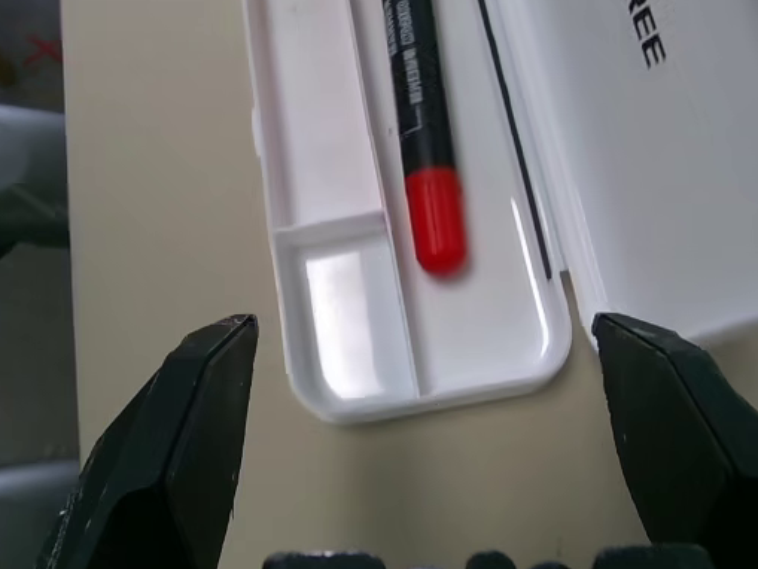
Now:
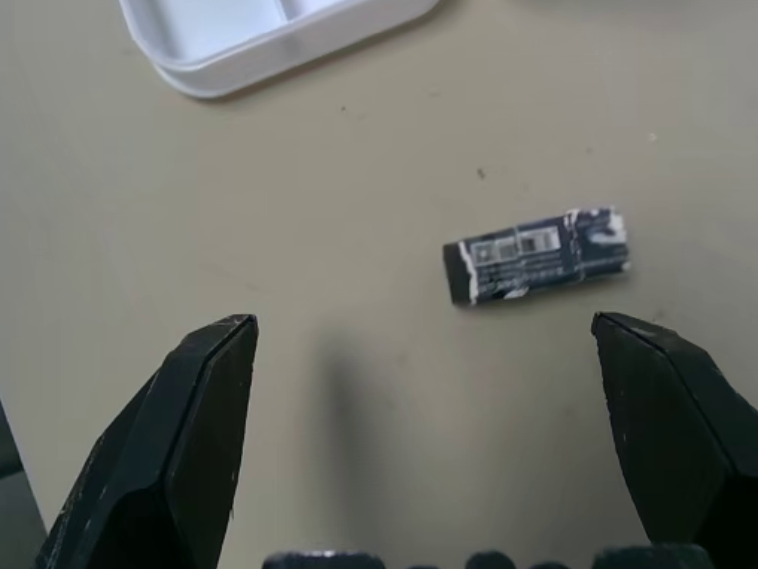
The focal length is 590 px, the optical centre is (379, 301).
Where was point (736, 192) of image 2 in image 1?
out of view
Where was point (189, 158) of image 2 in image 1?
[306, 474]
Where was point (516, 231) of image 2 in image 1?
out of view
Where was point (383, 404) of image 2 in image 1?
out of view
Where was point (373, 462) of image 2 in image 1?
out of view
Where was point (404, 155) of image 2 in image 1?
[495, 517]
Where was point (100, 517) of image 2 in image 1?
on the gripper
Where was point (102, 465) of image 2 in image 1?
on the gripper
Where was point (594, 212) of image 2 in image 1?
out of view
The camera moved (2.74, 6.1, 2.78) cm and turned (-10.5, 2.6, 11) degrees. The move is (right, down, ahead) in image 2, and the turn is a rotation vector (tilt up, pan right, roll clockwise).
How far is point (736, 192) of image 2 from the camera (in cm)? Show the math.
Same point in image 1: out of view, so can't triangulate
Depth by eye: about 14.2 cm
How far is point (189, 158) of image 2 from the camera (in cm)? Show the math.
Same point in image 1: (306, 474)
Lens distortion: small
Without the rotation = (306, 474) rotated by (10.5, -2.6, -11) degrees = (305, 375)
Disparity in y = 375 - 158 = 217 px
Pixels from centre = 375 - 301 = 74 px
Depth = (focal length * move down - pixels from centre * move ahead) / disparity = (590 * 6.1 - 74 * 2.78) / 217 = (3599 - 205.72) / 217 = 3393.28 / 217 = 15.6 cm
